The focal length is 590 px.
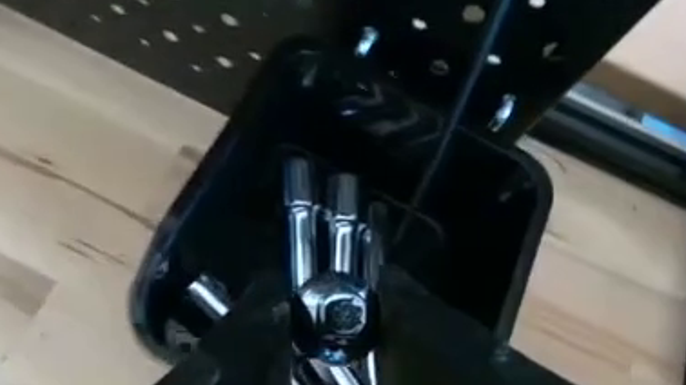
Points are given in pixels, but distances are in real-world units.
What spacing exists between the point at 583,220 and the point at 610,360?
0.071m

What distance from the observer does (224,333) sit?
0.247 ft

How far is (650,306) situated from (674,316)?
0.041ft

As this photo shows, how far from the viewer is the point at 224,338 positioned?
0.240ft

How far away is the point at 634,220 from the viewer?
0.328m

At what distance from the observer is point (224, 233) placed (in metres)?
0.197

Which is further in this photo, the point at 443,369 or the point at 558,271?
the point at 558,271

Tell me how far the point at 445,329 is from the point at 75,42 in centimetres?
28.2

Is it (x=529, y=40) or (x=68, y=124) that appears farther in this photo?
(x=68, y=124)

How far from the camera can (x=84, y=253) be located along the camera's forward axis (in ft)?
0.828

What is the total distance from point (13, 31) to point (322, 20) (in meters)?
0.186

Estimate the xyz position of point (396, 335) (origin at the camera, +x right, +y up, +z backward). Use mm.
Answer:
(8, -21, -90)

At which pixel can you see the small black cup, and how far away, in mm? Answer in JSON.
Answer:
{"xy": [505, 209], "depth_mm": 203}

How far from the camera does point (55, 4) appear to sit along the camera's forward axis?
255mm

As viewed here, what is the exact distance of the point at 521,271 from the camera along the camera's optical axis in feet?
0.595

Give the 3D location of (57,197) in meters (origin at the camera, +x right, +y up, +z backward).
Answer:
(-0.133, -0.002, -0.259)

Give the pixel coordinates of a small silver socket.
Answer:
[333,306]

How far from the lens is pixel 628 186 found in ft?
1.106

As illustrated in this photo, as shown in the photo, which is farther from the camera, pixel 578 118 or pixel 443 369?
pixel 578 118
